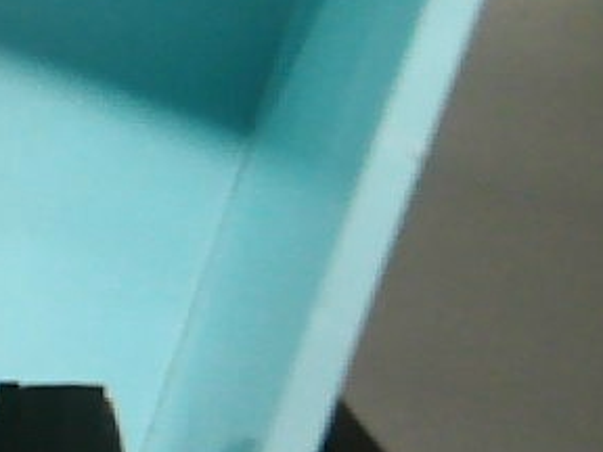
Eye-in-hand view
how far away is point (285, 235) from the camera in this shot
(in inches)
Roughly 5.1 inches

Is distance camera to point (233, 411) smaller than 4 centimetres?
No

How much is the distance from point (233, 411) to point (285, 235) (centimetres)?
Roughly 2.7 centimetres

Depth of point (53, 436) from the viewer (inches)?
Roughly 3.8 inches

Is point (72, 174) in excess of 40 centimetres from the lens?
No

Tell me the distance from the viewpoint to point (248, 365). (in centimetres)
Roughly 11.3 centimetres

